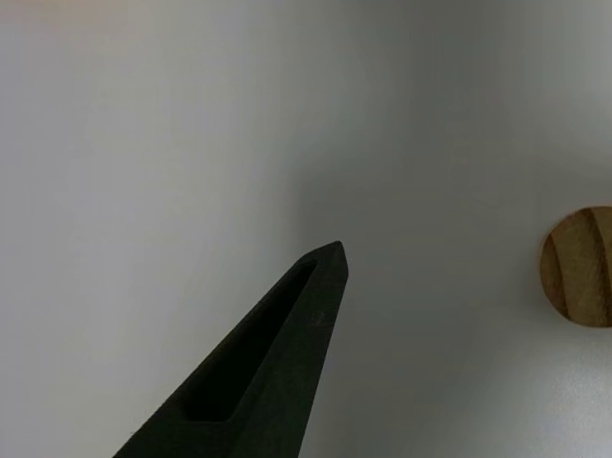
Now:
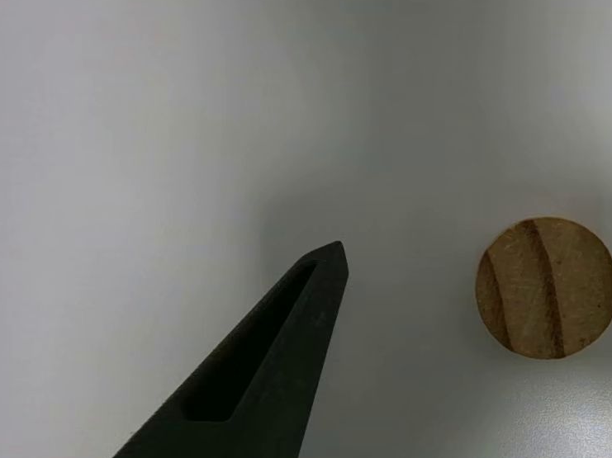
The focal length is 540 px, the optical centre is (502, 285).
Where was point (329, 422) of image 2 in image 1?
[392, 390]
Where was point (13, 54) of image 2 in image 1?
[136, 66]
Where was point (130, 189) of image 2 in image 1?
[228, 181]
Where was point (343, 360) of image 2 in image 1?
[406, 334]
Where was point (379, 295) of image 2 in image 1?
[440, 277]
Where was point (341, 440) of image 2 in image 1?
[402, 406]
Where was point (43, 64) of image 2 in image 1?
[160, 74]
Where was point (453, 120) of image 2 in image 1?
[510, 125]
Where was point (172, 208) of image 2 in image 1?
[262, 198]
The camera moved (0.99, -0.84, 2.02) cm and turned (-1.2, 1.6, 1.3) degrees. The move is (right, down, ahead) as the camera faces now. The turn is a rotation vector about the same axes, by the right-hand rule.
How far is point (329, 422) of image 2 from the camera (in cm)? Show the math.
Same point in image 1: (392, 390)
Lens distortion: small
Without the rotation = (392, 390) rotated by (1.2, -1.6, -1.3) degrees = (379, 382)
Disparity in x = 379 - 329 = 50 px
Pixels from centre = 379 - 502 = -123 px
Depth = (focal length * move right - pixels from centre * move ahead) / disparity = (540 * 0.99 - (-123) * 2.02) / 50 = (534.6 - (-248.46)) / 50 = 783.06 / 50 = 15.7 cm
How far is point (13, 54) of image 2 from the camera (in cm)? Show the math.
Same point in image 1: (136, 66)
Lens distortion: small
Without the rotation = (136, 66) rotated by (1.2, -1.6, -1.3) degrees = (105, 57)
Disparity in x = 105 - 13 = 92 px
Pixels from centre = 105 - 502 = -397 px
Depth = (focal length * move right - pixels from centre * move ahead) / disparity = (540 * 0.99 - (-397) * 2.02) / 92 = (534.6 - (-801.94)) / 92 = 1336.54 / 92 = 14.5 cm
